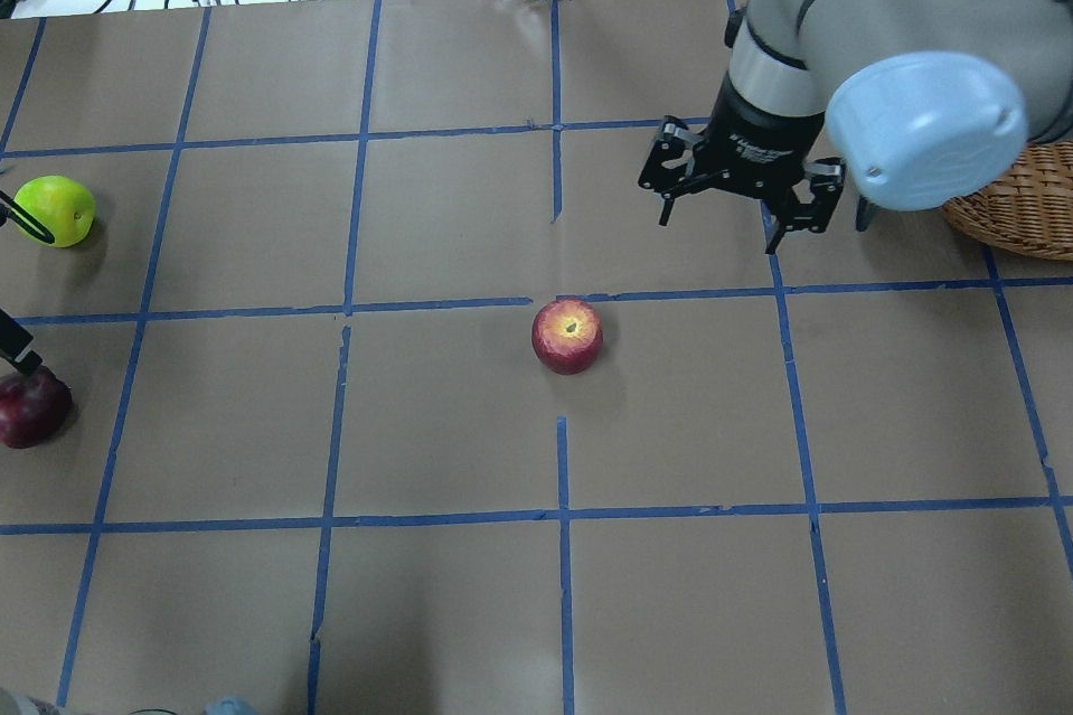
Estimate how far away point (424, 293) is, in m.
0.899
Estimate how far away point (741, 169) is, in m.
0.548
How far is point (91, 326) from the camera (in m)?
0.904
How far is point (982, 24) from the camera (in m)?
0.352
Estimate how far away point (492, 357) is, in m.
0.863
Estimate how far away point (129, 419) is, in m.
0.856
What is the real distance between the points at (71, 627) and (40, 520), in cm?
11.6
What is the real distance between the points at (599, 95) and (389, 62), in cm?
28.4
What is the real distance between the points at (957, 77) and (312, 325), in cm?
71.6
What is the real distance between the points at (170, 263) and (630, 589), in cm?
64.9
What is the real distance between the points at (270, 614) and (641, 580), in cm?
36.3
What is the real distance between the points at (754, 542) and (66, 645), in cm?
67.9
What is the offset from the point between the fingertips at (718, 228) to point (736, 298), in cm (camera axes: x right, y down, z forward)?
6.5, 5.6, 20.2
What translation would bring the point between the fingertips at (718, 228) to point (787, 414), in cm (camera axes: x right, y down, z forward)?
10.5, 17.8, 14.9
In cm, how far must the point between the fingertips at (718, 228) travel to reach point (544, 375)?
27.1
